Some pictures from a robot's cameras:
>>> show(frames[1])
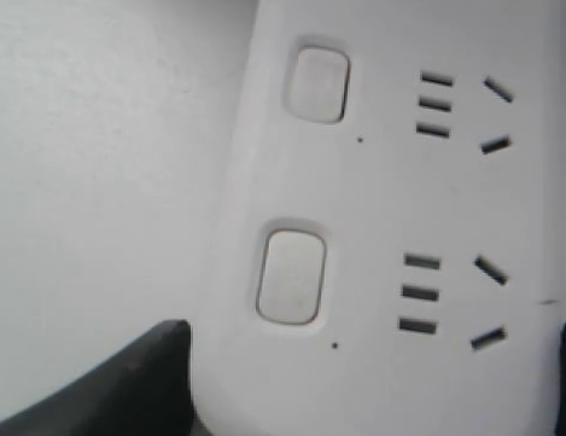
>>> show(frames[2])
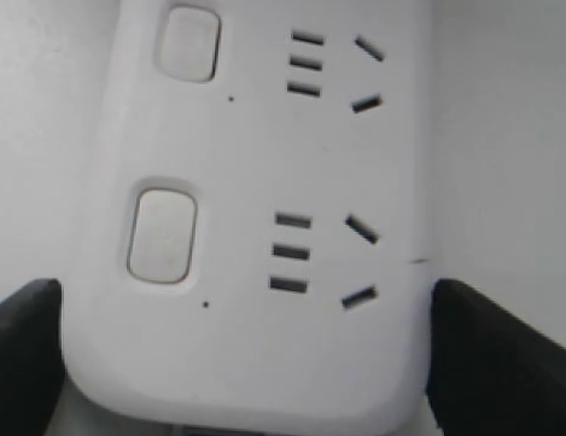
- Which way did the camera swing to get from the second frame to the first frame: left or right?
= left
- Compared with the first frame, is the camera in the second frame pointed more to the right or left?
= right
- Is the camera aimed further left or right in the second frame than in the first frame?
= right
